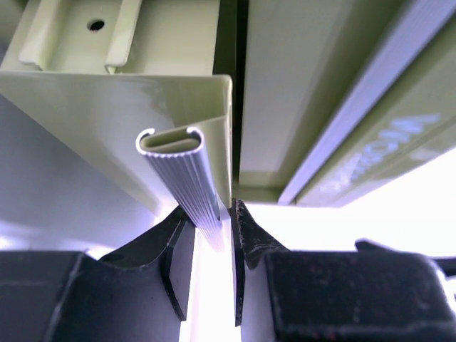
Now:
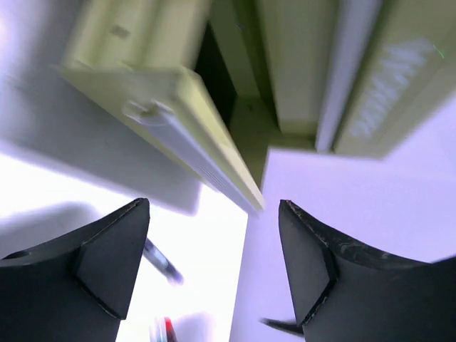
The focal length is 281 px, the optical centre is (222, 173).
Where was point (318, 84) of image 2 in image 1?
[296, 144]
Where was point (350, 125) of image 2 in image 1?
[321, 182]
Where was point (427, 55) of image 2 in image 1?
[428, 127]
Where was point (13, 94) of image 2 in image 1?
out of view
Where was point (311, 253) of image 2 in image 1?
on the gripper
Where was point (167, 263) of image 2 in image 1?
out of view
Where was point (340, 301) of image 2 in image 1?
on the gripper
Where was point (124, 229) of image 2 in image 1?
on the gripper
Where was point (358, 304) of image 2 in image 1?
on the gripper
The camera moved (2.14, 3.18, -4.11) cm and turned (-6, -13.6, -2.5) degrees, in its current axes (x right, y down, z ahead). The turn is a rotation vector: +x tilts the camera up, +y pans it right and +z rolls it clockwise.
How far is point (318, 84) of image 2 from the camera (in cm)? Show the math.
In image 1: (296, 144)
Lens distortion: small
Corrected for the turn = (296, 144) rotated by (6, 13.6, 2.5) degrees = (378, 114)
Parallax in x = 378 − 318 = 60 px
Pixels from centre = 378 − 222 = 156 px
Depth = (focal length × move right − pixels from centre × move ahead) ÷ parallax = (281 × 2.14 − 156 × (-4.11)) ÷ 60 = (601.34 − (-641.16)) ÷ 60 = 1242.5 ÷ 60 = 20.7 cm
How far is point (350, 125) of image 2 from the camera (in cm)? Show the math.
In image 1: (321, 182)
Lens distortion: small
Corrected for the turn = (321, 182) rotated by (6, 13.6, 2.5) degrees = (405, 158)
Parallax in x = 405 − 350 = 55 px
Pixels from centre = 405 − 222 = 183 px
Depth = (focal length × move right − pixels from centre × move ahead) ÷ parallax = (281 × 2.14 − 183 × (-4.11)) ÷ 55 = (601.34 − (-752.13)) ÷ 55 = 1353.47 ÷ 55 = 24.6 cm
